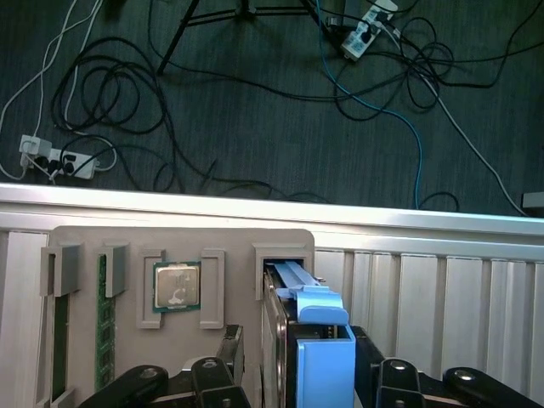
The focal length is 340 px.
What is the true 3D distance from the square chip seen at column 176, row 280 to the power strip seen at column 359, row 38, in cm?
114.0
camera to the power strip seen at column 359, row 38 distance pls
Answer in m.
1.129
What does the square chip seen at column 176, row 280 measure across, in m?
0.033
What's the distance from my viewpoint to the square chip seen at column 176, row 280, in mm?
255
